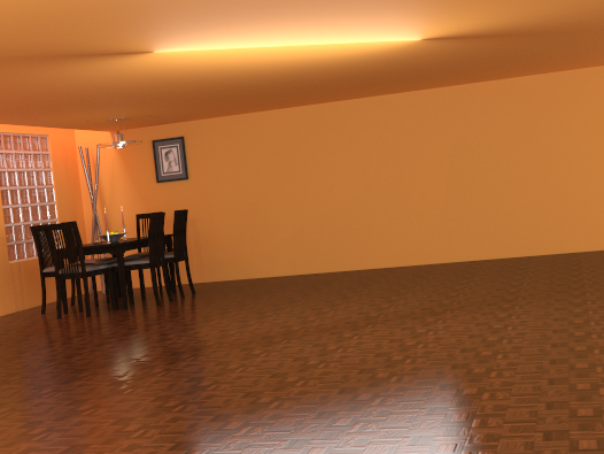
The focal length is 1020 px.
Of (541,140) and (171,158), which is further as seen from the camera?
(171,158)

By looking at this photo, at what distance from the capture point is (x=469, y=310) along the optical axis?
640 cm

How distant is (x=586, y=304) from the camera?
619cm

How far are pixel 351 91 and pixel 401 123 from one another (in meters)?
0.94

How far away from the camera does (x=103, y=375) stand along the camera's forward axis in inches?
207

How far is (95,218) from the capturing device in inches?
424

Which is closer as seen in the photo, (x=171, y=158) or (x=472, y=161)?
(x=472, y=161)

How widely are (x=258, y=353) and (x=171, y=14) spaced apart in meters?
1.89

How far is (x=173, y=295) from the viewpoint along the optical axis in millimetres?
9550

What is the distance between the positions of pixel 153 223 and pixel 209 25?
3.88 metres

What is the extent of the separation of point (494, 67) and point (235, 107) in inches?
97.4

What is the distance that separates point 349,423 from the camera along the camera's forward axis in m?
3.65

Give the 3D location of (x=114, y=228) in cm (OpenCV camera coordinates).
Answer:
(-205, 1, 1102)

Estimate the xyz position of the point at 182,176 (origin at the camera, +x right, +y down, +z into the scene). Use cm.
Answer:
(-128, -54, 1078)

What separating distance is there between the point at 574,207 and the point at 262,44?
4910 mm

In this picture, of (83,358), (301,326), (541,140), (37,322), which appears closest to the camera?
(83,358)

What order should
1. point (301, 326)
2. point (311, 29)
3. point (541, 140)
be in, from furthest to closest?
point (541, 140), point (301, 326), point (311, 29)

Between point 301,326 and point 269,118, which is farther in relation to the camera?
point 269,118

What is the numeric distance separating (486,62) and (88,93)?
317 cm

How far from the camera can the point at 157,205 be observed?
10.9m

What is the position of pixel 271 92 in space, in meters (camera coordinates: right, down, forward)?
(-0.26, -1.14, 8.72)

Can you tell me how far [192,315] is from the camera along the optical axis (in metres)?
7.71

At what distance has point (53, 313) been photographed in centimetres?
903
